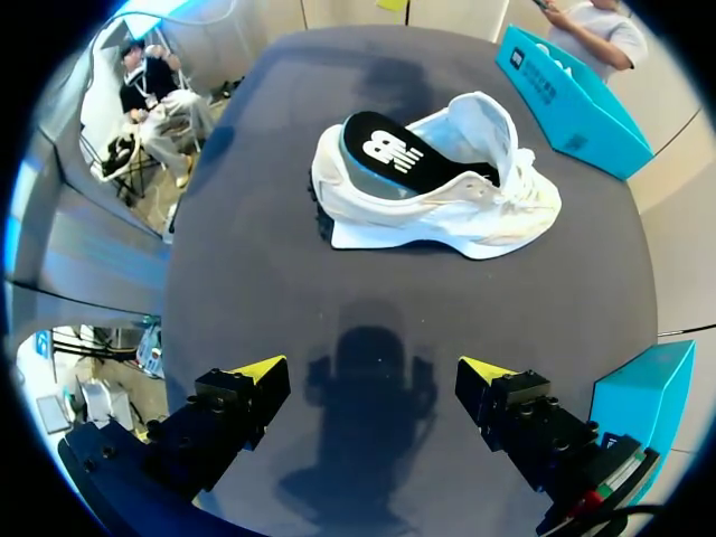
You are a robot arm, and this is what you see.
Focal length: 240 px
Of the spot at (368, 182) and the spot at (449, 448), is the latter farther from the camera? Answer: yes
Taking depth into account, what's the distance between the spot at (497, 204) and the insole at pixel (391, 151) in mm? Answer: 98
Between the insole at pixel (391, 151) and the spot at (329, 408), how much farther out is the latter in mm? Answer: 45
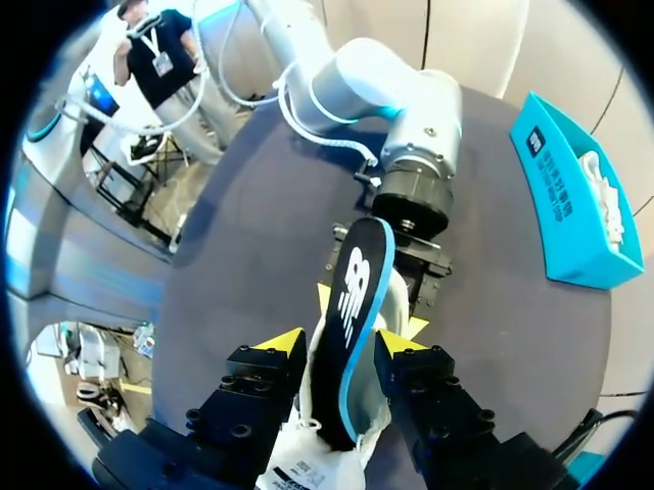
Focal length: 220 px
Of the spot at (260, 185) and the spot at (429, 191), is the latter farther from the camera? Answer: no
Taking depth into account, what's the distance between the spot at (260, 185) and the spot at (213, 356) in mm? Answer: 283
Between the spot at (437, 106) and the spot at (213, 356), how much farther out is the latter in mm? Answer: 35
